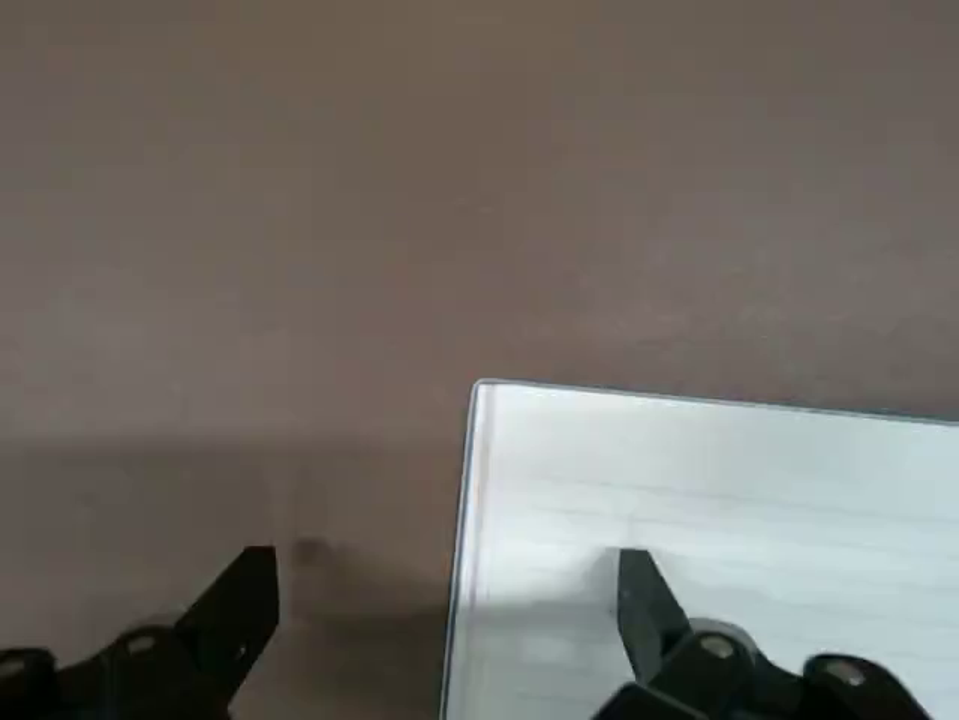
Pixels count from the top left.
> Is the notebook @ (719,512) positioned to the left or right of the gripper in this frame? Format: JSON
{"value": "right"}
